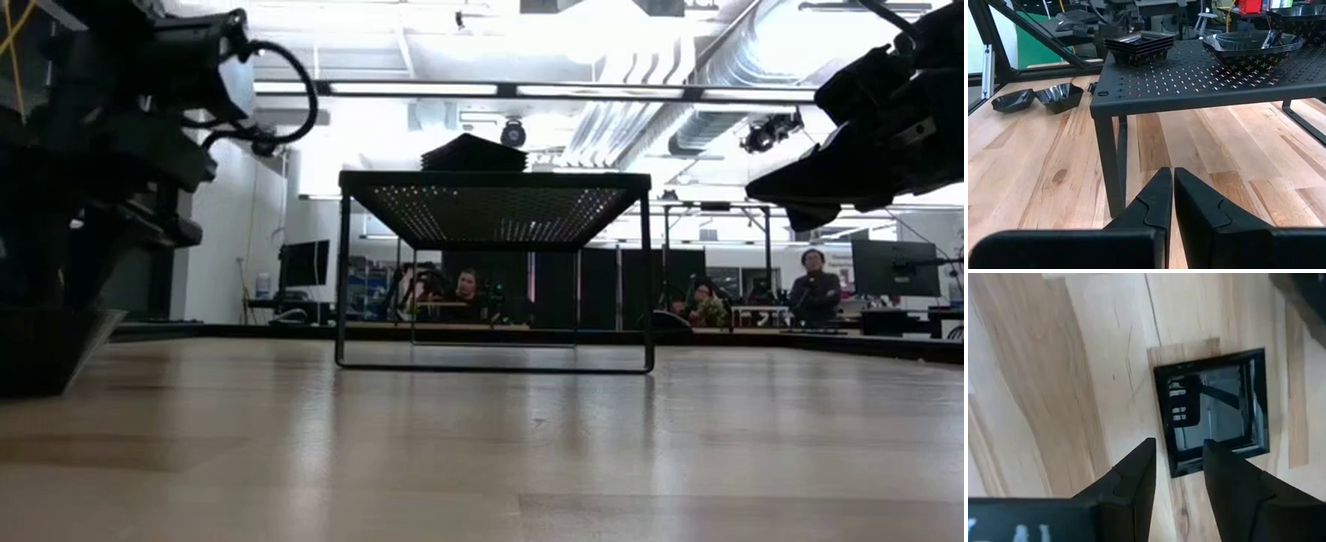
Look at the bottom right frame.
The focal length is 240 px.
camera to the spot at pixel (1321, 482) distance pls
A) 63.7 inches B) 30.3 inches C) 14.4 inches D) 6.8 inches
D)
Say the depth of the small square glossy black plate seen at (1220, 407).
A) 5.8 inches B) 3.9 inches
A)
Which of the spot at pixel (1057, 439) and the spot at pixel (1315, 415) is at the front, depth-wise?
A) the spot at pixel (1315, 415) B) the spot at pixel (1057, 439)
B)
Could you estimate how far the spot at pixel (1305, 386) is from the camera?
A) 6.2 inches B) 12.6 inches
A)
Checking: how far is the small square glossy black plate seen at (1220, 407) from the spot at pixel (1310, 466)?
A) 3.5 inches B) 6.7 inches C) 24.8 inches D) 12.9 inches
A)
